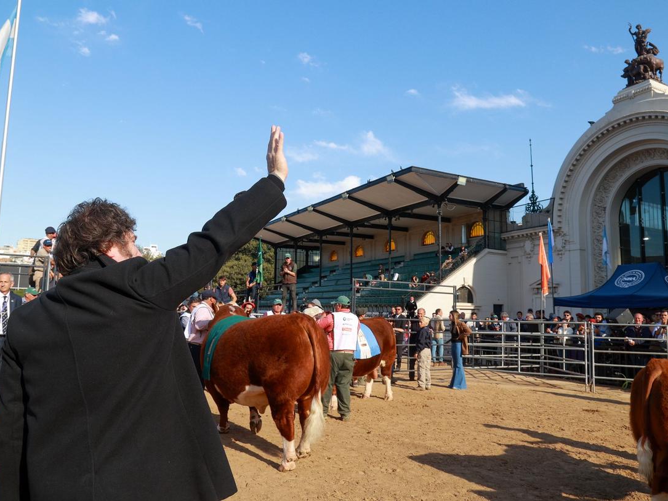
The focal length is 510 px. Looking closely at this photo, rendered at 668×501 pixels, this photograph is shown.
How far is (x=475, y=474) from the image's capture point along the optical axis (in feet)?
18.8

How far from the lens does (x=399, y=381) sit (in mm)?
13703

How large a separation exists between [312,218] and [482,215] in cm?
983

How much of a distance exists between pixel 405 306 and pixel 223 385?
12565 millimetres

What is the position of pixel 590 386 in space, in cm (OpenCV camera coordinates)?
(610, 323, 1193)

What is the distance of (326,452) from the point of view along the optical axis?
21.8 feet

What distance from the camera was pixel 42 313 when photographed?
1.61m

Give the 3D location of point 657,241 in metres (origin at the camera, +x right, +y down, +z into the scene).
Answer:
(13.35, -0.37, 20.64)

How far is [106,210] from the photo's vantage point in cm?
183

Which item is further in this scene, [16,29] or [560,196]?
[560,196]

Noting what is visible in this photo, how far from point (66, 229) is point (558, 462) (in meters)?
6.42

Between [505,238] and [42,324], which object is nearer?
[42,324]

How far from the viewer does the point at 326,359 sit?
6.46m

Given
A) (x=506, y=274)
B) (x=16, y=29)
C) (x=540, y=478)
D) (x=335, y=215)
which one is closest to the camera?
(x=540, y=478)

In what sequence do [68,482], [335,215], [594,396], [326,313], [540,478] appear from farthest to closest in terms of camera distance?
[335,215]
[594,396]
[326,313]
[540,478]
[68,482]

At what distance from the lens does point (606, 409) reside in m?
9.64

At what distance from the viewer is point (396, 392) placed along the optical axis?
1169 cm

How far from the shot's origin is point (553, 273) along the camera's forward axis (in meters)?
21.5

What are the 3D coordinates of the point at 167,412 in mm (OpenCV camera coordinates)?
(-543, 527, 1662)

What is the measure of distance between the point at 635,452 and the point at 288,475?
4594mm

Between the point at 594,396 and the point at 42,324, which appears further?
the point at 594,396

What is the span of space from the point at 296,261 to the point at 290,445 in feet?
110

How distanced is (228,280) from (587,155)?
33.1 meters
